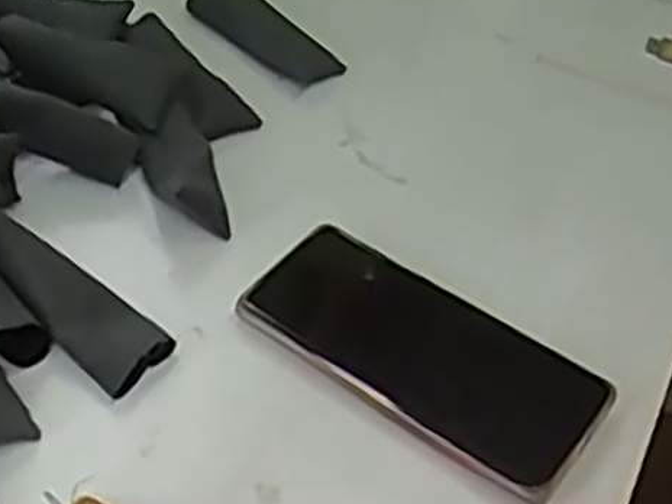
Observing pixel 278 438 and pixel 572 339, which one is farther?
pixel 572 339

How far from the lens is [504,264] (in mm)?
556

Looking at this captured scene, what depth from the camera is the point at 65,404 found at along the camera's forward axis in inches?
18.16

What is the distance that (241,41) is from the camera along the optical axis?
0.659 meters

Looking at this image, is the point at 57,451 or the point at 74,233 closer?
the point at 57,451

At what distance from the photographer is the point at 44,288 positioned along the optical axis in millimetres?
480

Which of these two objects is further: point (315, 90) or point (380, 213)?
point (315, 90)

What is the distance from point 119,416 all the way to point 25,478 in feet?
0.159

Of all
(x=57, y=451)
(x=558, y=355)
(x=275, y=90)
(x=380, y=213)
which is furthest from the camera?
(x=275, y=90)

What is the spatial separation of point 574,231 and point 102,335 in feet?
0.839

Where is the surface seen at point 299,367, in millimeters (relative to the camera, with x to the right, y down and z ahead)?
(-17, 52, 490)

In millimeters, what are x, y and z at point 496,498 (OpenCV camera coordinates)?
(66, 102, 453)

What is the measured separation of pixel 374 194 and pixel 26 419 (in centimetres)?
22.1

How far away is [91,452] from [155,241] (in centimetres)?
13.2

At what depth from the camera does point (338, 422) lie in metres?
0.475

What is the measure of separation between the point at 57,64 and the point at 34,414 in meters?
0.211

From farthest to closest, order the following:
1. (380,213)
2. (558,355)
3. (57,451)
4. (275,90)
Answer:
(275,90) > (380,213) > (558,355) > (57,451)

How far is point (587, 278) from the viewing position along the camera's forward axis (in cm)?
55.6

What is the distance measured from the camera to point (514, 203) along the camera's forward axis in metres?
0.596

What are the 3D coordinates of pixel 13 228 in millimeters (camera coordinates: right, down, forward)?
(-147, -11, 488)

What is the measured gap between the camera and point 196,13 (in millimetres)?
670

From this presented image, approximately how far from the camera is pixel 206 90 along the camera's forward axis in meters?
0.599

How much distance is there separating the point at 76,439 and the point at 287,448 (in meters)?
0.089
